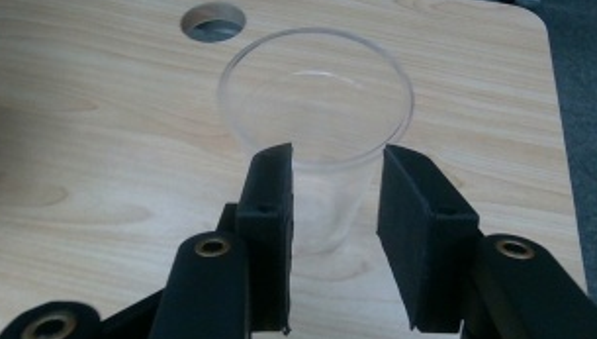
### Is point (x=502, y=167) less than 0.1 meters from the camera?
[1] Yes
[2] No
2

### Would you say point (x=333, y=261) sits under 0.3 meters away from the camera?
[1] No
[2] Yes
2

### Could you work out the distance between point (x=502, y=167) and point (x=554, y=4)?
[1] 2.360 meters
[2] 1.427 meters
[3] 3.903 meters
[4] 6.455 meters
2

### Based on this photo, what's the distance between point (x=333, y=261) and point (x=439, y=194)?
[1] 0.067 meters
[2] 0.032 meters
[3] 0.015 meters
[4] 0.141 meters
4

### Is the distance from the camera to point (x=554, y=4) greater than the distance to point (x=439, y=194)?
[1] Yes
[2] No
1

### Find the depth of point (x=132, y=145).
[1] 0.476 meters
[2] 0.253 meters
2

